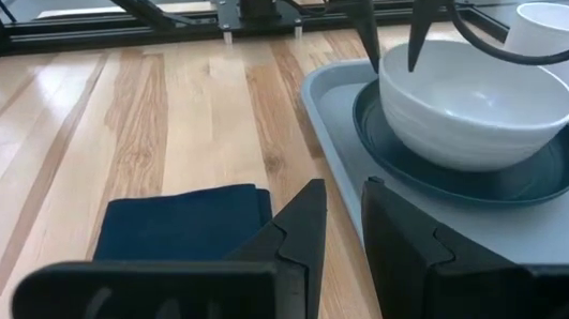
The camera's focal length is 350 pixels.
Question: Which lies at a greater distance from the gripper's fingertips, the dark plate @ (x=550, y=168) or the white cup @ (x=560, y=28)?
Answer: The white cup.

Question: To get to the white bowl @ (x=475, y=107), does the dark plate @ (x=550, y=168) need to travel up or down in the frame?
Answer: Up.

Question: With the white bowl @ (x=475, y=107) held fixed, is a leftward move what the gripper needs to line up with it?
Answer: Nope.

